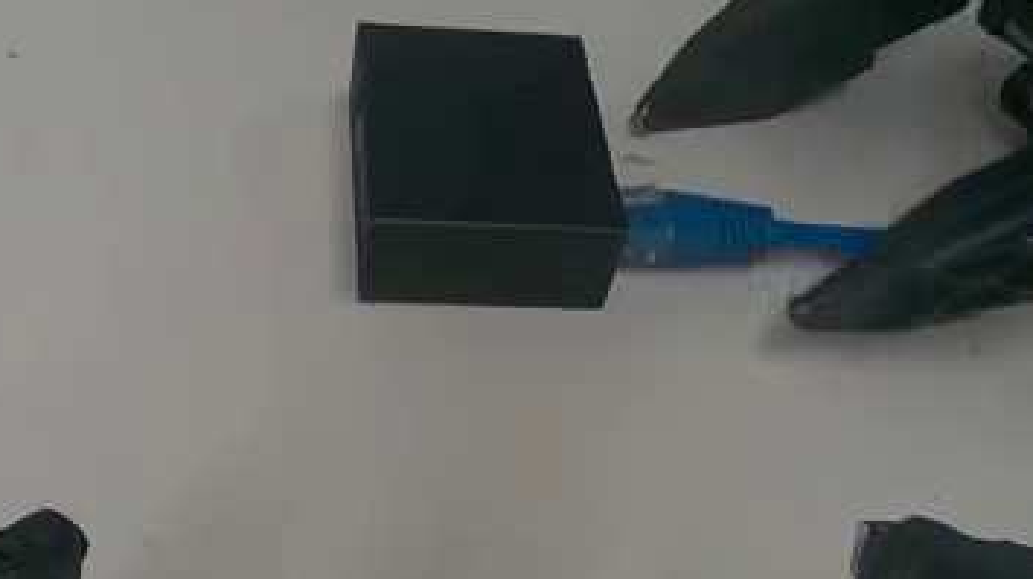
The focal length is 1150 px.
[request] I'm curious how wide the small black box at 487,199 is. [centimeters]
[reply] 4.3
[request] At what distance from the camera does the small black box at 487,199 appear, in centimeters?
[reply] 18.8
